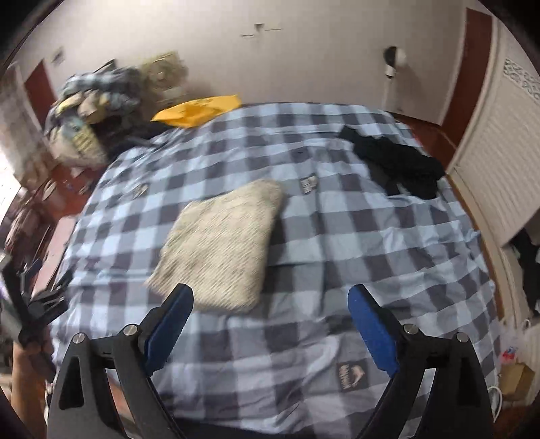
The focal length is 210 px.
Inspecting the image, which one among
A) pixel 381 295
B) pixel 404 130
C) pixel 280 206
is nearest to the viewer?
pixel 381 295

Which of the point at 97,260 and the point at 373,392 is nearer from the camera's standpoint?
the point at 373,392

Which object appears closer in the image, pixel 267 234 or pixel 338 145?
pixel 267 234

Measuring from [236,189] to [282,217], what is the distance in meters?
0.171

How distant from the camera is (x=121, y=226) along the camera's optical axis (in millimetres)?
556

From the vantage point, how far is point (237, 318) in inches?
15.57

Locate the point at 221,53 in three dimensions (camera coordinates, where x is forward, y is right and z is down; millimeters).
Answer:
(1359, -451, -1618)

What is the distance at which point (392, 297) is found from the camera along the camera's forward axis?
1.274 feet

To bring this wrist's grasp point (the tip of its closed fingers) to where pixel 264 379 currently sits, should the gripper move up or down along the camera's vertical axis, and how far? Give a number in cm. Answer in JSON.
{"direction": "down", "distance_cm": 24.7}

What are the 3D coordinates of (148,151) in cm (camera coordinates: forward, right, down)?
(79.6, -56.4, -36.4)

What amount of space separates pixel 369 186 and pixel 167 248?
0.585 metres

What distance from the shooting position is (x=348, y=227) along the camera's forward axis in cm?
49.3

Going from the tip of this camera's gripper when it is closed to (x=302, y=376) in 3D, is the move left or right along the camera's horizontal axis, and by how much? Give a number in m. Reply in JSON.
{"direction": "right", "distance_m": 0.061}

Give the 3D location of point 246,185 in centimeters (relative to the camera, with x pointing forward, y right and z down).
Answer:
(55.8, -6.5, -12.1)

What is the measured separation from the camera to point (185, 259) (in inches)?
18.44

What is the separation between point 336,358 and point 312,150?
629mm

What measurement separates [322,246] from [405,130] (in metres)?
0.763

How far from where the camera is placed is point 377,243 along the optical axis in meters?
0.457

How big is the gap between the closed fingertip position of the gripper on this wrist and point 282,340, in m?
0.299

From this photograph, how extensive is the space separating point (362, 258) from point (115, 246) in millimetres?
700

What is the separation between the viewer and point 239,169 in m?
0.641

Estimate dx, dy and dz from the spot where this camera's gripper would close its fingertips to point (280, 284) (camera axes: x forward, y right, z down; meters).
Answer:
(0.303, 0.020, 0.078)

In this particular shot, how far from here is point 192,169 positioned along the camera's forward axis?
2.194 ft

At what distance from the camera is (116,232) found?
54.6cm

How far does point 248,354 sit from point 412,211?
569 mm

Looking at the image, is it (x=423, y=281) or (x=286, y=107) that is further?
(x=286, y=107)

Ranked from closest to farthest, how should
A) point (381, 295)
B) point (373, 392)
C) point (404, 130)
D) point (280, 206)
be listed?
point (373, 392)
point (381, 295)
point (280, 206)
point (404, 130)
